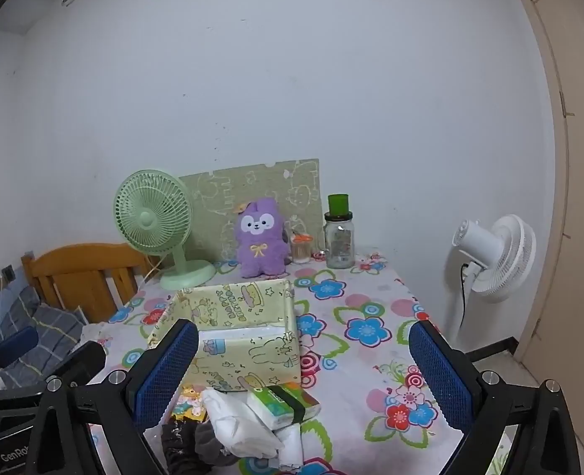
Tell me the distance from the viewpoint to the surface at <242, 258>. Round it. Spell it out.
Sixty-six centimetres.
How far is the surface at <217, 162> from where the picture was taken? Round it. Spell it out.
Seventy-two centimetres.
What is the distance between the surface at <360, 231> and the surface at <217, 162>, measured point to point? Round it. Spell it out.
Forty-eight centimetres.
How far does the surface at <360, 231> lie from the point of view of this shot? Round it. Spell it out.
Seventy-eight centimetres.
